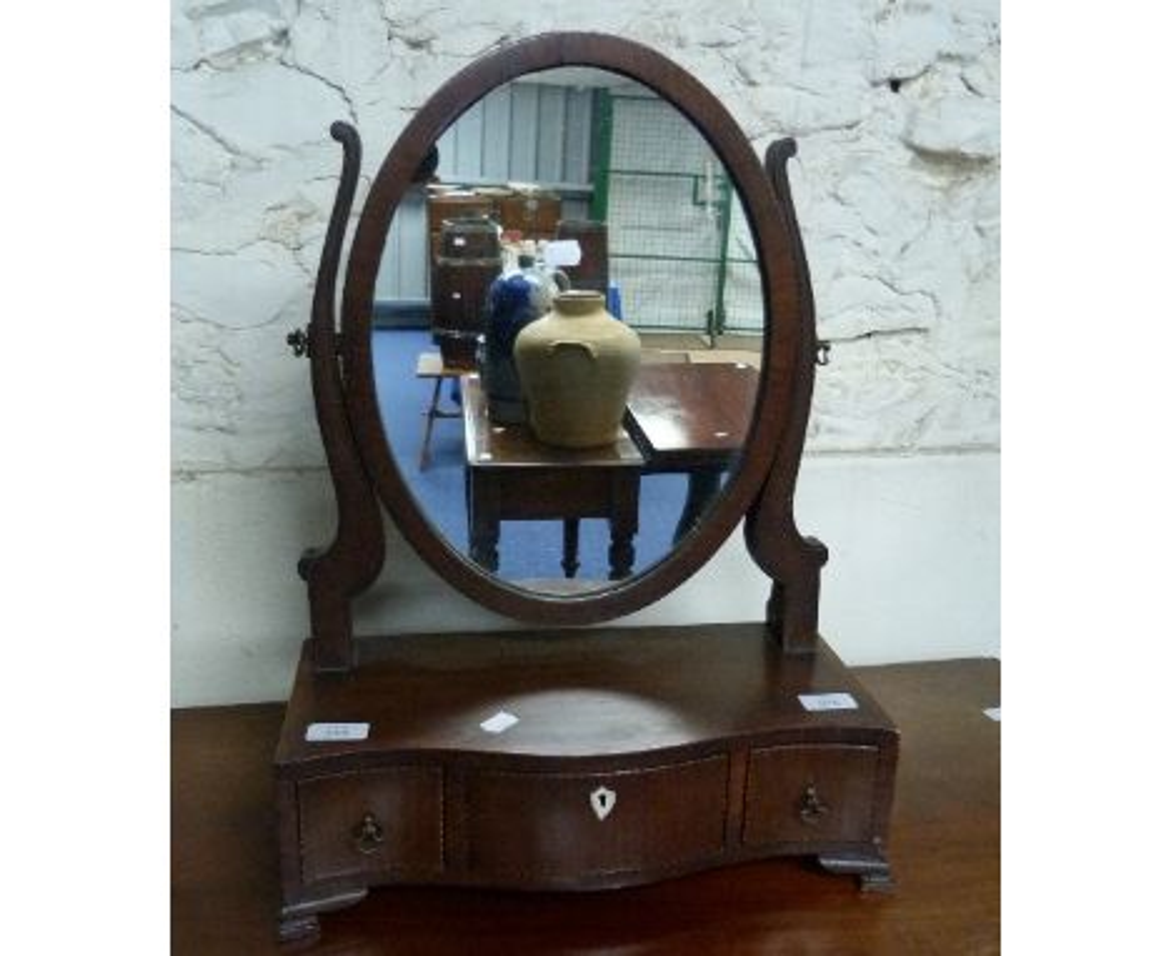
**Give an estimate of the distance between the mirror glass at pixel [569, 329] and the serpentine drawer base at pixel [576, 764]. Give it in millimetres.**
293

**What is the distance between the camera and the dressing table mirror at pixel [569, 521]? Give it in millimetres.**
1178

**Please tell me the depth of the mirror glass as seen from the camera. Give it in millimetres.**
1144

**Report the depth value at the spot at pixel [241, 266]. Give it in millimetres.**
1217

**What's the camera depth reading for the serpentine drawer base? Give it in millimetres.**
1095

